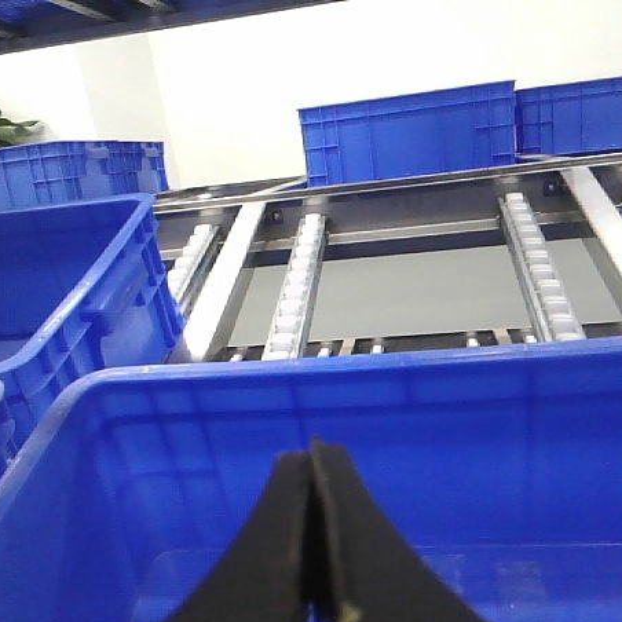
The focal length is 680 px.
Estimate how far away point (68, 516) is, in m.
0.401
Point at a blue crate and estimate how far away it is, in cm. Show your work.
Pixel: (447, 130)
Endpoints: (306, 149), (514, 121)
Size in the image = √((514 - 306)² + (149 - 121)²) = 210 px
Real size ≈ 42.2 cm
Depth = focal length · real size / size in the image = 680 · 42.2 / 210 = 136.6 cm
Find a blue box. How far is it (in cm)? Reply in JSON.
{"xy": [564, 478], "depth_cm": 43.0}
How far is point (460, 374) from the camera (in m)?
0.397
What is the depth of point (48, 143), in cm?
151.6
